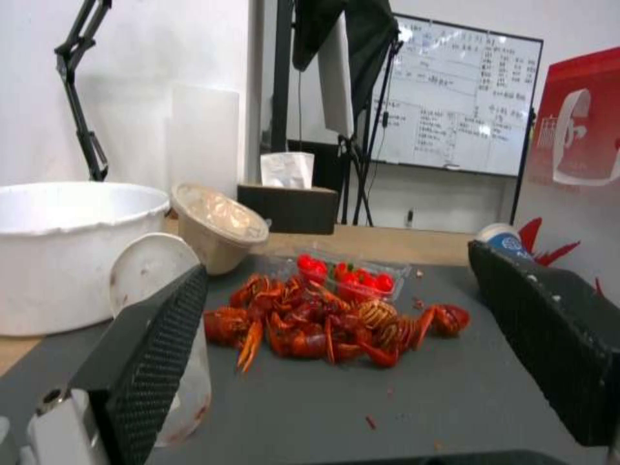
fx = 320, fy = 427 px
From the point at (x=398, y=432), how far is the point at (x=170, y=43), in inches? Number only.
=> 29.7
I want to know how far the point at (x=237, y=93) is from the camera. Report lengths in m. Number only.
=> 0.704
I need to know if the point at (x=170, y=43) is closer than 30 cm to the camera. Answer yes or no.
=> No
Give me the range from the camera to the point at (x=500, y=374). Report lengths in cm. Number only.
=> 33.1
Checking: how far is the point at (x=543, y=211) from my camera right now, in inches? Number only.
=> 20.6
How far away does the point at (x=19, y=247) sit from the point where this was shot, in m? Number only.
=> 0.282
